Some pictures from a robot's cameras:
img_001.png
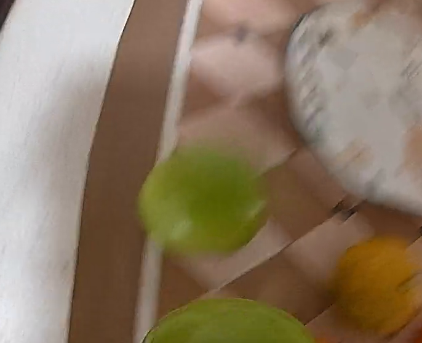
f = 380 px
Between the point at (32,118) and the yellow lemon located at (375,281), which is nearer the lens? the yellow lemon located at (375,281)
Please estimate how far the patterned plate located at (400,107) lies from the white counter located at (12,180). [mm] 299 mm
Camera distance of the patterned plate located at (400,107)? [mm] 292 mm
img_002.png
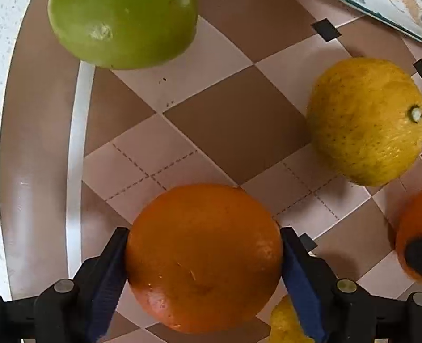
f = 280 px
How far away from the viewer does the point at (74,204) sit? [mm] 125 mm
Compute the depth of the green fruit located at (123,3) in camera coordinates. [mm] 73 mm
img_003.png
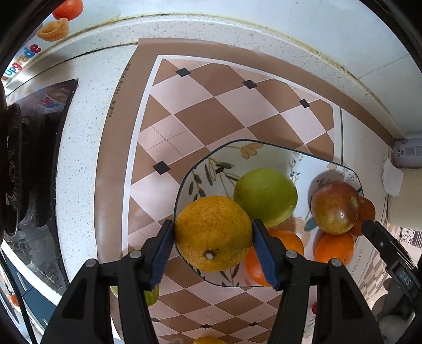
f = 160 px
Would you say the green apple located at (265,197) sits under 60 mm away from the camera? no
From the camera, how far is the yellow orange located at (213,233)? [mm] 89 mm
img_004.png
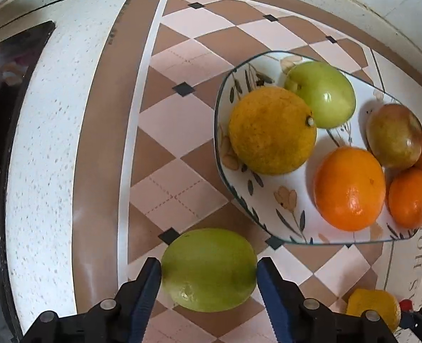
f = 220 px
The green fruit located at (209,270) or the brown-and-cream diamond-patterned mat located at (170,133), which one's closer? the green fruit
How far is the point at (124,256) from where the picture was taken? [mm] 150 mm
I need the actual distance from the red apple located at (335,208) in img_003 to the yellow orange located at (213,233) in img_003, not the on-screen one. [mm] 133 mm
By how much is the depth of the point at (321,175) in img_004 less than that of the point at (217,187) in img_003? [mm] 26 mm
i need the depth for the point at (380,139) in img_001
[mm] 274 mm
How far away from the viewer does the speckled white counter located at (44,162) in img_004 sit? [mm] 150 mm
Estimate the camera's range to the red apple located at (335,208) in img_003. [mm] 130 mm
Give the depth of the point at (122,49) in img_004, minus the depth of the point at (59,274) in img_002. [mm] 38 mm
